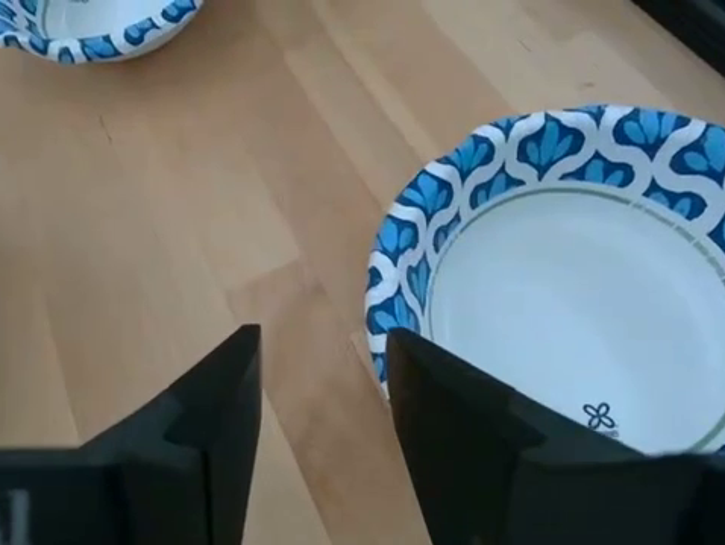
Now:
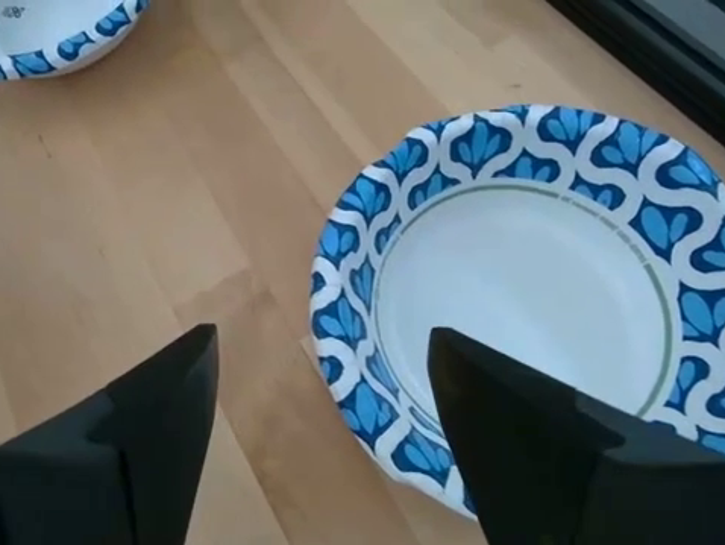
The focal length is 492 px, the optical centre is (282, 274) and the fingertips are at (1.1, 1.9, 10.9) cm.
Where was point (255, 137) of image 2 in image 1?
[313, 128]
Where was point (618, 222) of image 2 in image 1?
[695, 233]
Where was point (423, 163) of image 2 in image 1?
[489, 161]
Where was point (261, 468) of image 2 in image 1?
[304, 459]
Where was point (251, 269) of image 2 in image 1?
[302, 260]
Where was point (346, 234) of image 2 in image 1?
[405, 230]
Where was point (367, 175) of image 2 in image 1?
[430, 171]
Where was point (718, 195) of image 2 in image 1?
out of view
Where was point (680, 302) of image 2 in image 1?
out of view
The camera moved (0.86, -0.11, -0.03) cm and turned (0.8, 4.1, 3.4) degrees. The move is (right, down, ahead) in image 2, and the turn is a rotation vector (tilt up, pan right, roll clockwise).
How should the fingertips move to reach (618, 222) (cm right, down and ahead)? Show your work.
Match in image 1: (695, 233)
Lens distortion: small, but the parallax is too slight for a reliable depth
Estimated depth ≈ 22.6 cm
Right of the camera ≈ 15.6 cm
Down from the camera ≈ -2.4 cm
Offset = (right, down, depth) − fingertips = (15.6, -2.4, 22.6) − (1.1, 1.9, 10.9) = (14.5, -4.3, 11.7) cm
Between the fingers? no
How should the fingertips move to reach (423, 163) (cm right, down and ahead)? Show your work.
Match in image 1: (489, 161)
Lens distortion: small
With the camera's turn undone = (489, 161) rotated by (-0.8, -4.1, -3.4) degrees = (442, 160)
Parallax in x = 442 − 423 = 19 px
Pixels from centre = 442 − 282 = 160 px
Depth = (focal length × move right − pixels from centre × move ahead) ÷ parallax = (492 × 0.86 − 160 × (-0.03)) ÷ 19 = (423.12 − (-4.8)) ÷ 19 = 427.92 ÷ 19 = 22.5 cm
Right of the camera = (x − centre x) × depth ÷ focal length = (423 − 282) × 22.5 ÷ 492 = 6.4 cm
Down from the camera = (y − centre y) × depth ÷ focal length = (163 − 274) × 22.5 ÷ 492 = -5.1 cm
Offset = (right, down, depth) − fingertips = (6.4, -5.1, 22.5) − (1.1, 1.9, 10.9) = (5.3, -7.0, 11.6) cm
Between the fingers? no
